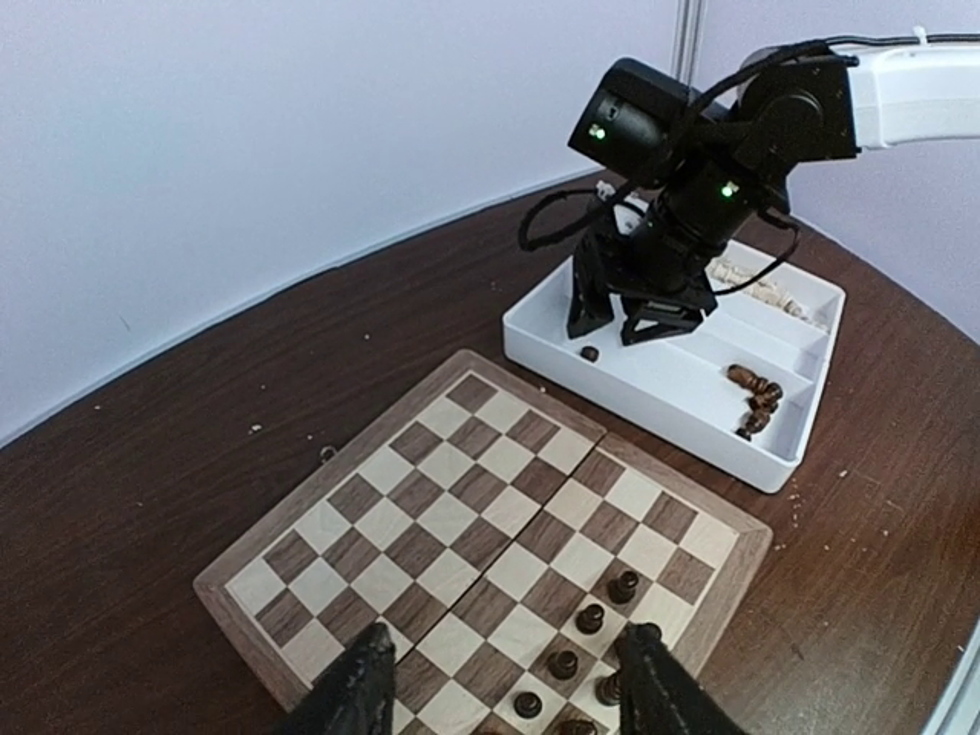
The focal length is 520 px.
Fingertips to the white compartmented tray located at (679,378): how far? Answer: 38.2 centimeters.
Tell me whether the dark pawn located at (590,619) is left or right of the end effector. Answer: Right.
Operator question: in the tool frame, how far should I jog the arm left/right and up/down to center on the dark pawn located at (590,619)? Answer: Right: 4.6 centimeters / down: 14.4 centimeters.
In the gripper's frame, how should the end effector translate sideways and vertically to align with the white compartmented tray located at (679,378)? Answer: Right: 15.0 centimeters / down: 9.1 centimeters.
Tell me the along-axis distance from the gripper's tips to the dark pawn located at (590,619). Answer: 12.5 centimeters.
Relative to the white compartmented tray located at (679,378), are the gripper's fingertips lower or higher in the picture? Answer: Lower.
